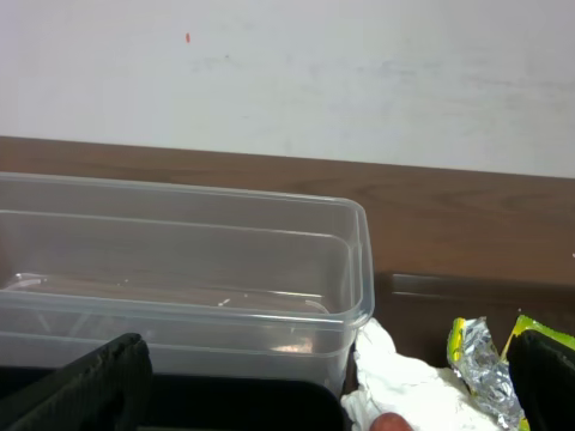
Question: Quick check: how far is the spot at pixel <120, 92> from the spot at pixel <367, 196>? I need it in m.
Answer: 0.393 m

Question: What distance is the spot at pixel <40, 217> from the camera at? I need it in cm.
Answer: 34.4 cm

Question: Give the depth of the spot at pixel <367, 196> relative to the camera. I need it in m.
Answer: 0.513 m

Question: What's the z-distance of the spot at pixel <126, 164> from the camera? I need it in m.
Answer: 0.585 m

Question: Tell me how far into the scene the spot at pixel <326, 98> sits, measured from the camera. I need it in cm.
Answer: 56.3 cm

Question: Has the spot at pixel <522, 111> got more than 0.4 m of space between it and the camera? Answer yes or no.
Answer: yes

